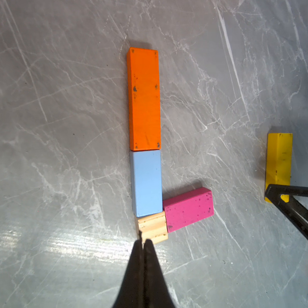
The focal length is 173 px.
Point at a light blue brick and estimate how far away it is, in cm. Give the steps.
Pixel: (146, 184)
Endpoints: (145, 150), (148, 215)
Size in the image = sqrt((148 - 145)**2 + (215 - 150)**2) = 65 px
True size ~ 6.0 cm
Distance from the camera = focal length * true size / size in the image = 173 * 6.0 / 65 = 16.0 cm
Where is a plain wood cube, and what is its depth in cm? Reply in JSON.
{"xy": [152, 226], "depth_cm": 17.5}
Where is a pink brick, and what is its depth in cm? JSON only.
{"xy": [188, 209], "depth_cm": 18.7}
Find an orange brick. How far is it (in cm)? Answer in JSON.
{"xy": [144, 98], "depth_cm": 16.3}
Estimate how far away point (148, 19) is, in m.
0.174
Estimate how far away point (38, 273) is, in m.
0.156
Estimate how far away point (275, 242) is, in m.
0.262
